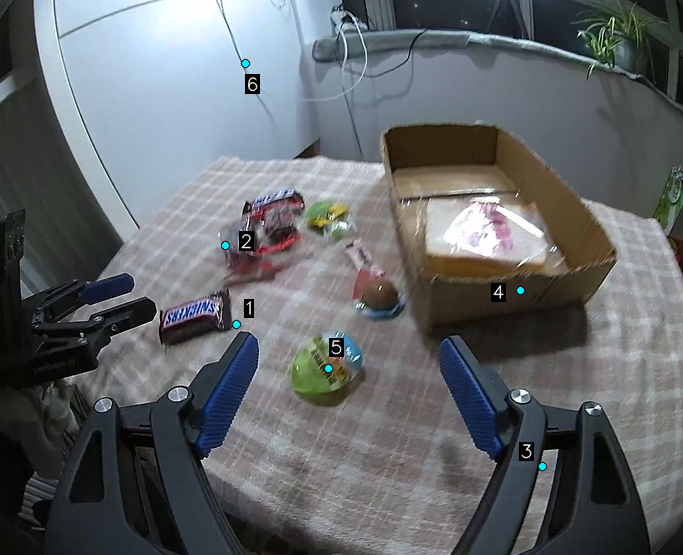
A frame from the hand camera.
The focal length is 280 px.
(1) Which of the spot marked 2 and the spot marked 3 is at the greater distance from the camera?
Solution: the spot marked 2
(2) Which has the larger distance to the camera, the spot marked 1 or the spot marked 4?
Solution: the spot marked 1
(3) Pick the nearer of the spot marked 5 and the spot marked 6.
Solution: the spot marked 5
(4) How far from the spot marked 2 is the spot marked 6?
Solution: 50.3 cm
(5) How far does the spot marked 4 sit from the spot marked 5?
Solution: 13.2 cm
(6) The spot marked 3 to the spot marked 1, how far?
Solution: 25.8 cm
